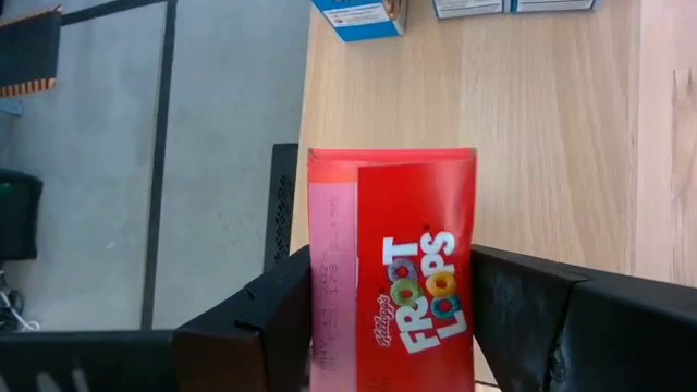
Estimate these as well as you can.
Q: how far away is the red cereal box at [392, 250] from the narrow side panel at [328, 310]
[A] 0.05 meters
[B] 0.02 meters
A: B
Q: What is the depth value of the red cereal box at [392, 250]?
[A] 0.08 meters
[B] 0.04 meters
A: A
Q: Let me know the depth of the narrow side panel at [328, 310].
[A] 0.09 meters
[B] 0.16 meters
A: A
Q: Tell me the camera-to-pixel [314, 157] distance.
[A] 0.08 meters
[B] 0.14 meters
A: A
